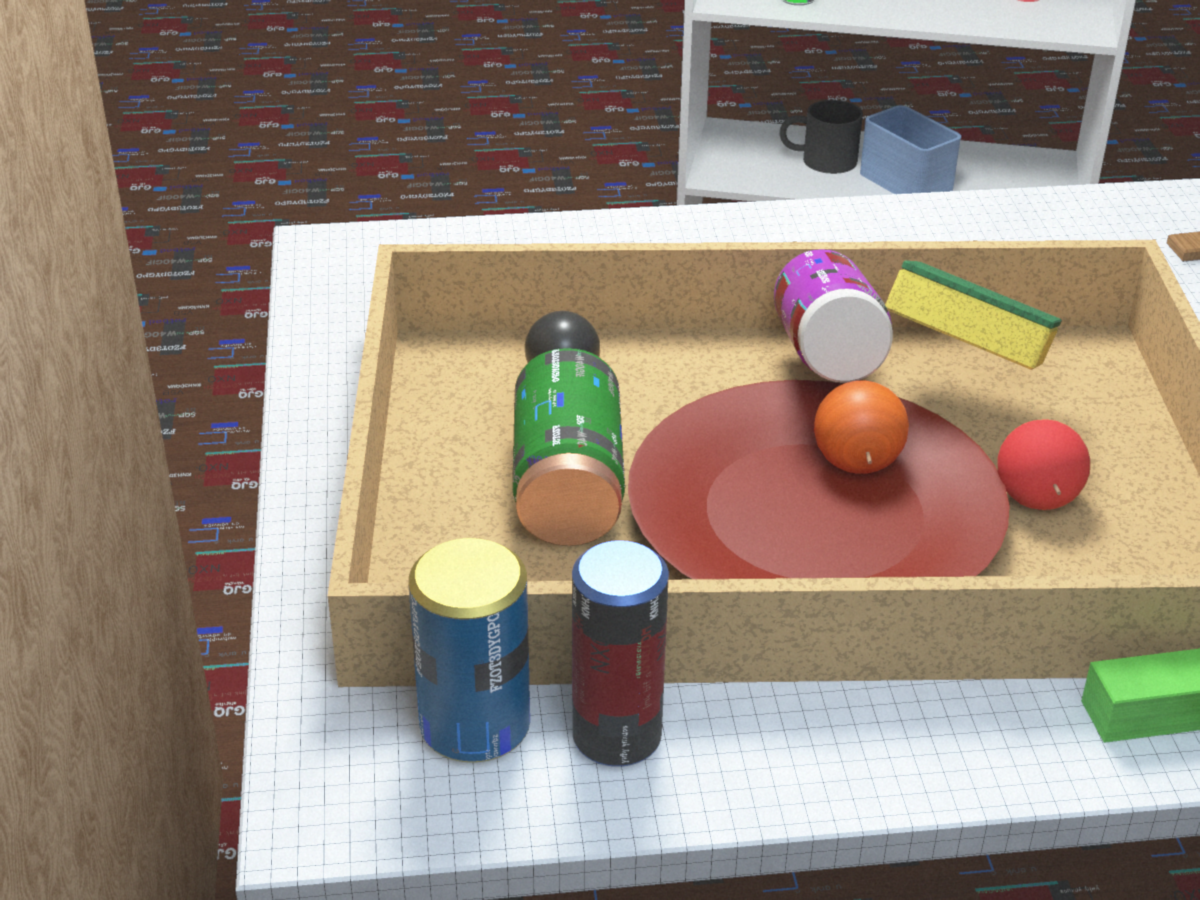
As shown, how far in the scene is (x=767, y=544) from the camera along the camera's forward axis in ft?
3.86

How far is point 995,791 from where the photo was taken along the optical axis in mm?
1015

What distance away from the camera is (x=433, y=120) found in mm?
3181

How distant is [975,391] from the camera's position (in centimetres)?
132.5

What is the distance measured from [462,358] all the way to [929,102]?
6.923ft

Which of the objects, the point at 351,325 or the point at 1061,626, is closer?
the point at 1061,626

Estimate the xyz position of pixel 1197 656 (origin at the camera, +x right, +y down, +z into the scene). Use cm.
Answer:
(35.8, 12.4, 105.4)

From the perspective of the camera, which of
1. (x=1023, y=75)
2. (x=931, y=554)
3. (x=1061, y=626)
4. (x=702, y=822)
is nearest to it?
(x=702, y=822)

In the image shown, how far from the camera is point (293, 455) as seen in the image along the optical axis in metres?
1.26

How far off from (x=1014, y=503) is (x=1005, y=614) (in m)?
0.18

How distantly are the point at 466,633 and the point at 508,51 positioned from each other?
2.61 metres

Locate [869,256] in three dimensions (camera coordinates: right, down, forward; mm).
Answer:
(207, -149, 1354)

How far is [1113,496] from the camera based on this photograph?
1.23 m

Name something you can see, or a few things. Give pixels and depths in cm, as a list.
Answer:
- sponge (973, 314): 122.0 cm
- jar (568, 447): 114.5 cm

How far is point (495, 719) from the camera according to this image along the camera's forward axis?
1.01 meters

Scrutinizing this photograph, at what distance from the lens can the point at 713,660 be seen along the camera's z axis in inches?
42.17

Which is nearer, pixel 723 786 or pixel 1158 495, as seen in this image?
pixel 723 786

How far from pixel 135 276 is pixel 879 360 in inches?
70.81
